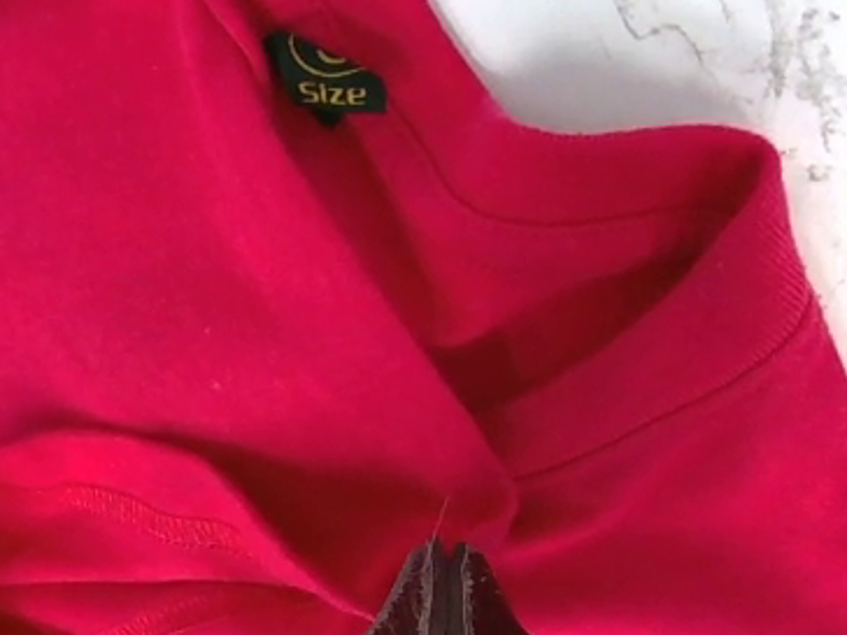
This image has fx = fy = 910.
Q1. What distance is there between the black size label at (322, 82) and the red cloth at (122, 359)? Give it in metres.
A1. Roughly 0.066 m

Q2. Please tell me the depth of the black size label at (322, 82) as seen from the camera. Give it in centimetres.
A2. Roughly 13.7 cm

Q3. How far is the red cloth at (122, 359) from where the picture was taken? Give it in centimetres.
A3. Roughly 16.9 cm

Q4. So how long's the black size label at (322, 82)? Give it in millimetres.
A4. Roughly 18 mm

